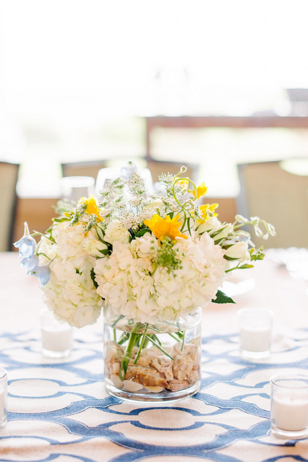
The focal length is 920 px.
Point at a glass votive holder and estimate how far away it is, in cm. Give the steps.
Pixel: (255, 332)
Endpoints: (255, 308), (255, 360)
Size in the image = 360 - 308 = 52 px
Real size ≈ 7.3 cm
Distance = focal length × real size / size in the image = 920 × 7.3 / 52 = 129.2 cm
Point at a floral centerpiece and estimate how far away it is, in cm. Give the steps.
Pixel: (142, 275)
Endpoints: (128, 164), (157, 398)
Size in the image = √((157 - 128)² + (398 - 164)²) = 236 px
Real size ≈ 28.3 cm
Distance = focal length × real size / size in the image = 920 × 28.3 / 236 = 110.3 cm
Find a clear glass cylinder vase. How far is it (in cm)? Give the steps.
Pixel: (152, 358)
Endpoints: (103, 356), (200, 360)
Size in the image = √((200 - 103)² + (360 - 356)²) = 97 px
Real size ≈ 12.0 cm
Distance = focal length × real size / size in the image = 920 × 12.0 / 97 = 113.8 cm
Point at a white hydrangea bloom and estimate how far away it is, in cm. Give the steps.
Pixel: (156, 283)
Endpoints: (97, 288), (226, 267)
Size in the image = √((226 - 97)² + (288 - 267)²) = 131 px
Real size ≈ 15.1 cm
Distance = focal length × real size / size in the image = 920 × 15.1 / 131 = 106.0 cm
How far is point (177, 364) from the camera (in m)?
1.13
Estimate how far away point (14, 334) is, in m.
1.40
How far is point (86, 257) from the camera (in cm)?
110.1
